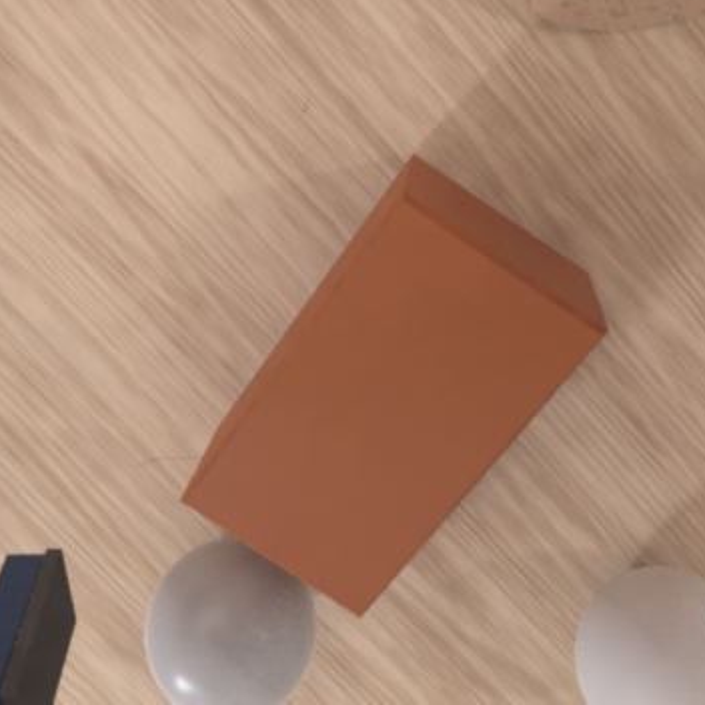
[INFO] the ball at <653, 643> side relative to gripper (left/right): Right.
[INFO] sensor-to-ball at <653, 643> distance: 0.184 m.
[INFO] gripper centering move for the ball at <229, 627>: Left 0.032 m and down 0.053 m.
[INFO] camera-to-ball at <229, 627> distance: 0.194 m.
